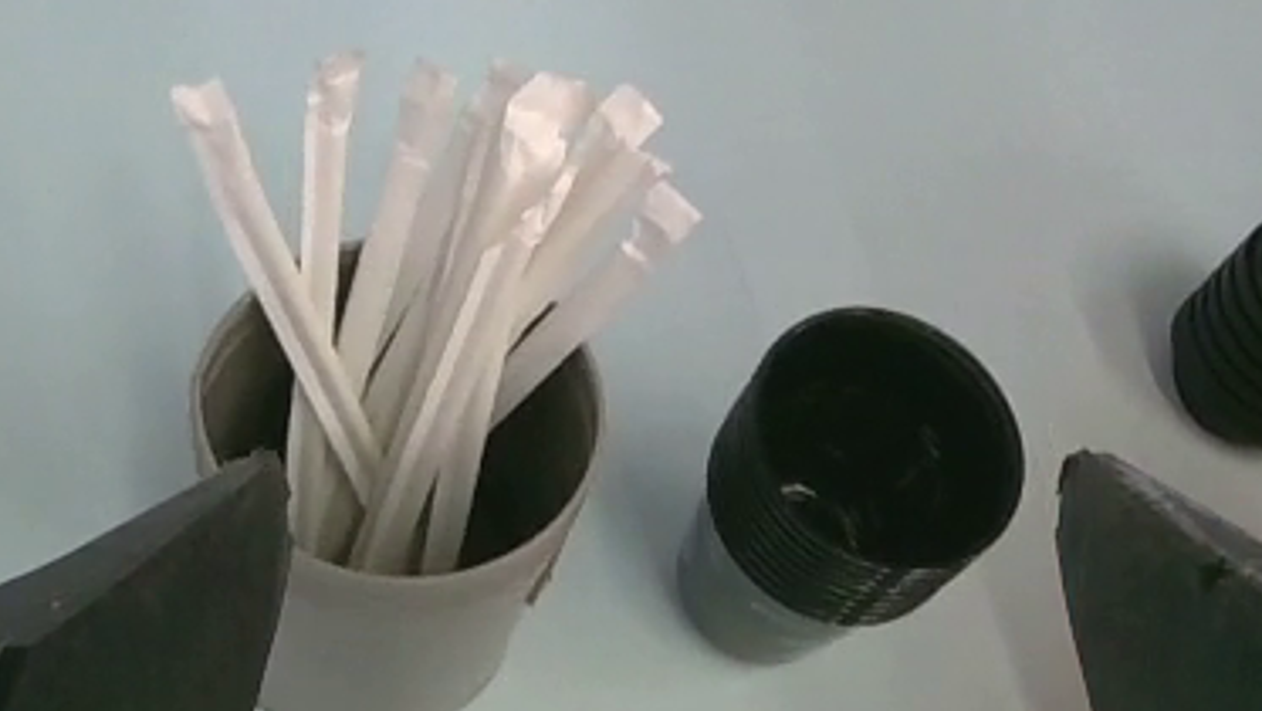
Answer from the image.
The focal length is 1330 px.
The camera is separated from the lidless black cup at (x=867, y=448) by 463 millimetres.
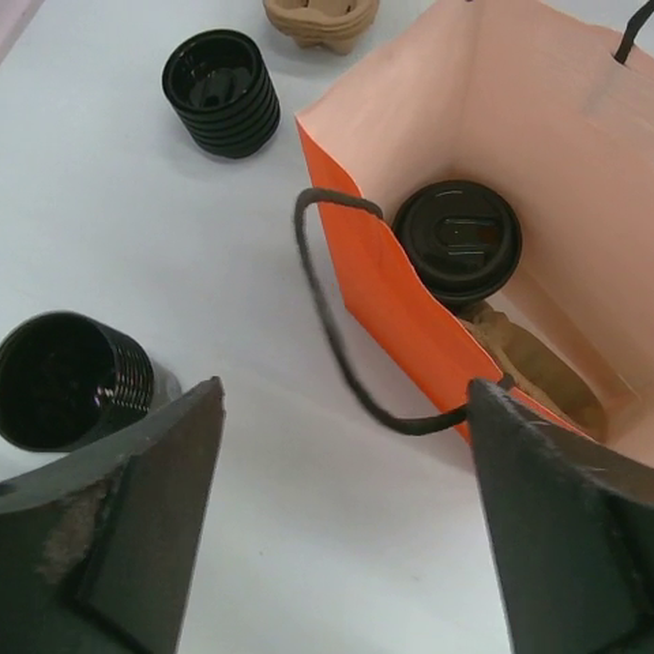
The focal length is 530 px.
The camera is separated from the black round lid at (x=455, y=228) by 357 millimetres.
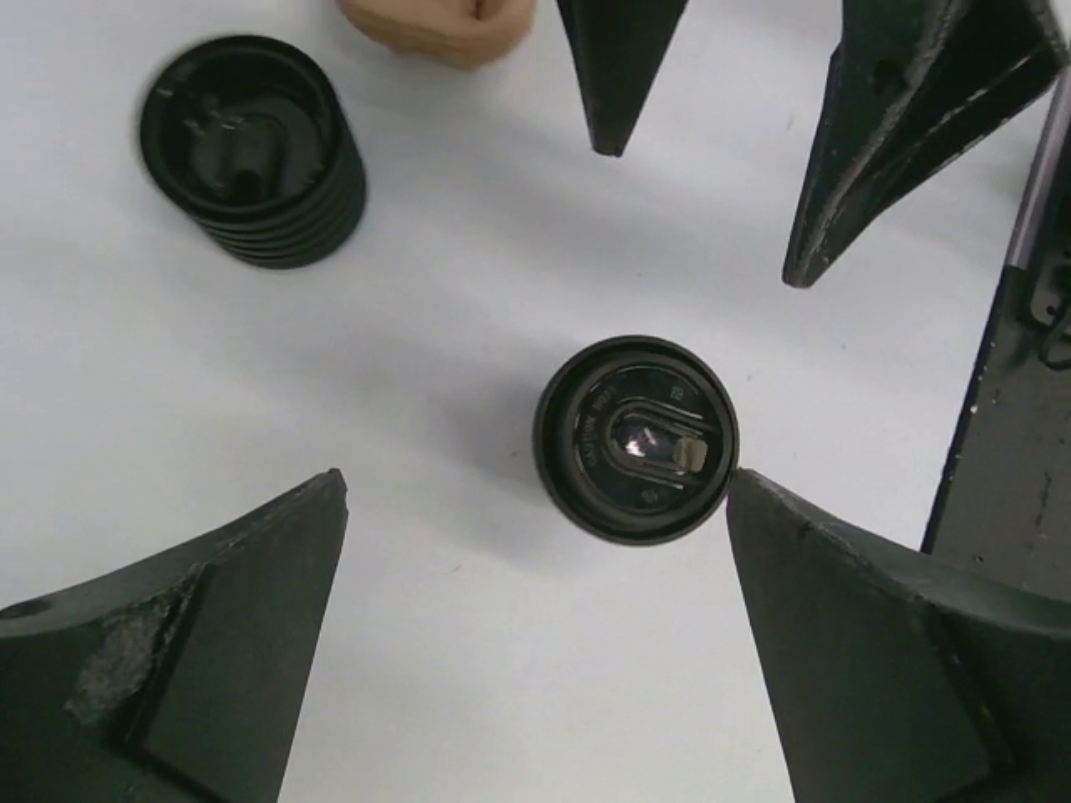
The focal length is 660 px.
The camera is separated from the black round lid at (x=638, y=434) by 269 millimetres.
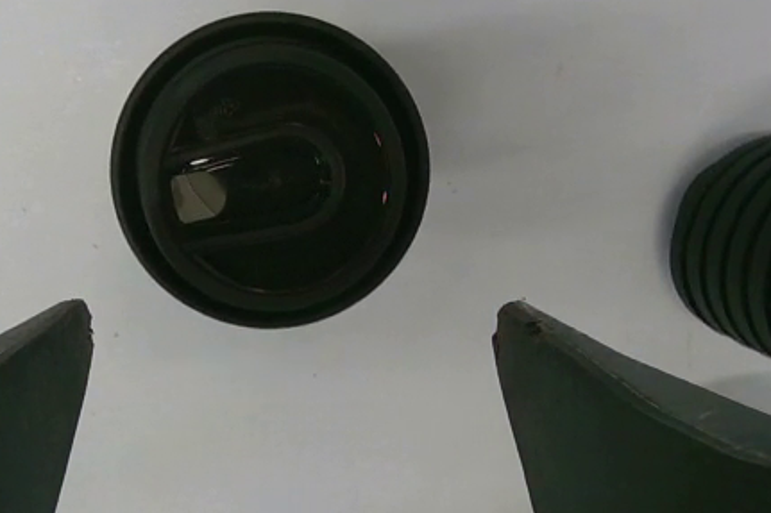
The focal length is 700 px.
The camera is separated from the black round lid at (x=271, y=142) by 185 millimetres.
